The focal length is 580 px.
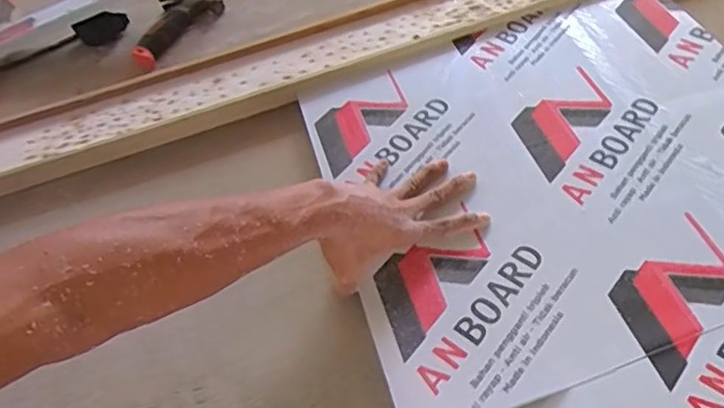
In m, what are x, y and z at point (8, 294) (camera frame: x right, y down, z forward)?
(-0.178, 0.045, 0.312)

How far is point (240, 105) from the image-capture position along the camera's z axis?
0.766 m

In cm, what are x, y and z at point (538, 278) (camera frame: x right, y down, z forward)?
(17.4, 7.3, 55.7)

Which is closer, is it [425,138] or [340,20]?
[425,138]

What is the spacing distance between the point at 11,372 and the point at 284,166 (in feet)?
1.469

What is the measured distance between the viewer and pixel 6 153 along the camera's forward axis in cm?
78.2

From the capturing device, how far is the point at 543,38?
0.727 metres

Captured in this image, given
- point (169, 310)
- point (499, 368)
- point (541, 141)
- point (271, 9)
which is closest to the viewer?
point (169, 310)

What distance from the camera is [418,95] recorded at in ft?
2.344

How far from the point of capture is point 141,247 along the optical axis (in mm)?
372

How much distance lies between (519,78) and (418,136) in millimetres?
150

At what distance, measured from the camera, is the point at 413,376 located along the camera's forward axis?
53.1cm

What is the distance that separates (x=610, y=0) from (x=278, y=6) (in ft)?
1.640

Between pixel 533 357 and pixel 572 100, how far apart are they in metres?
0.315

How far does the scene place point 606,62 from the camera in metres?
0.684

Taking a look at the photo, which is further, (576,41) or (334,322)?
(576,41)

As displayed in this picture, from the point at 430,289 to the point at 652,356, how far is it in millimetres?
208

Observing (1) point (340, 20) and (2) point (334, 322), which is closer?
(2) point (334, 322)

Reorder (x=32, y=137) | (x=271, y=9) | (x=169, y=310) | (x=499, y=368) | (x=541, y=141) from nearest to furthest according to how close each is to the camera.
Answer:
(x=169, y=310) < (x=499, y=368) < (x=541, y=141) < (x=32, y=137) < (x=271, y=9)

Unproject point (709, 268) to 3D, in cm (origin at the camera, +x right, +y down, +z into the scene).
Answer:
(32.8, 6.1, 52.2)

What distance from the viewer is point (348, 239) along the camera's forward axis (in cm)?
54.3

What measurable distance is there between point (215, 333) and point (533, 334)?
0.316 m

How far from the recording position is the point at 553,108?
664 millimetres
